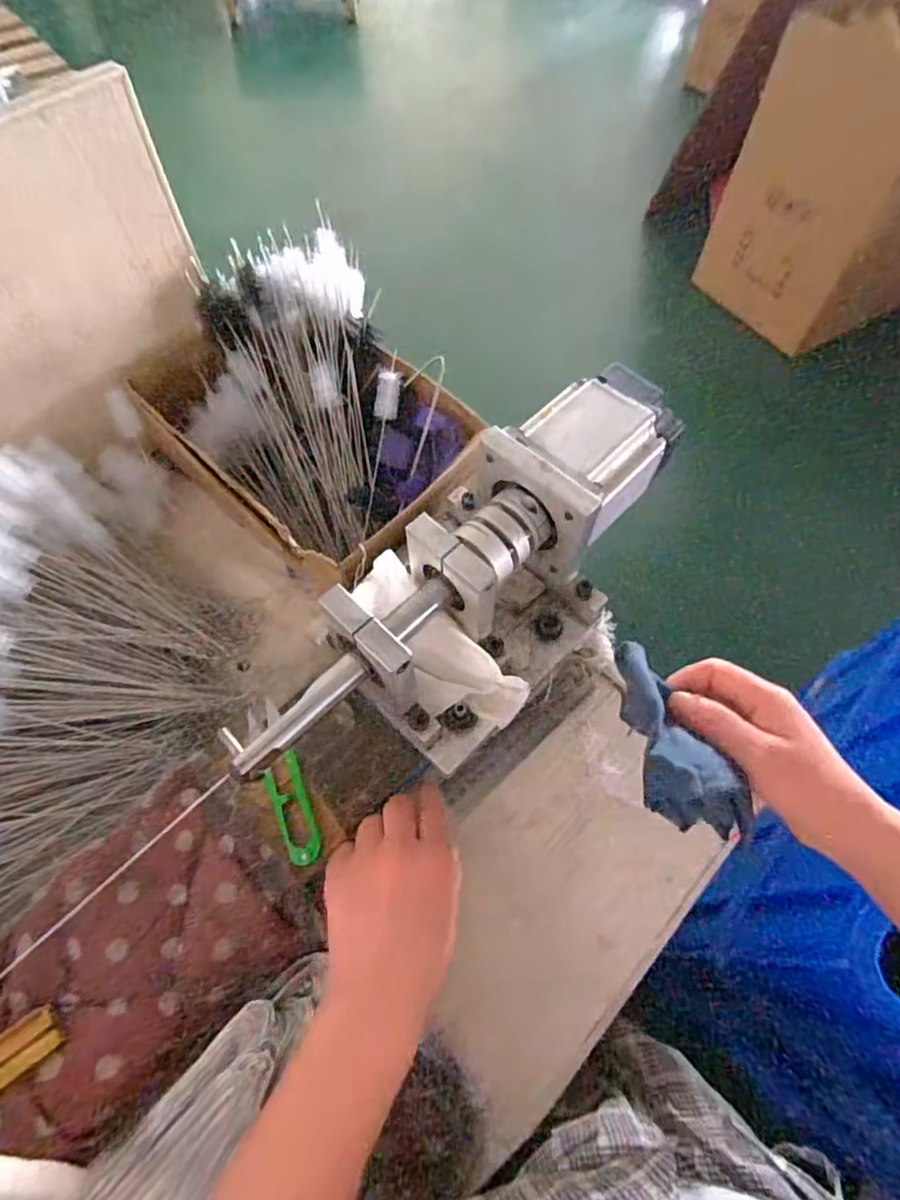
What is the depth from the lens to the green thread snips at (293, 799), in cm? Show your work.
Edges: (282, 756), (318, 861)
True size parallel to the image plane ≈ 7.2 cm
Size in the image = √((318 - 282)² + (861 - 756)²) = 111 px
Focal length ≈ 610 px
Distance = focal length × true size / size in the image = 610 × 7.2 / 111 = 39.6 cm
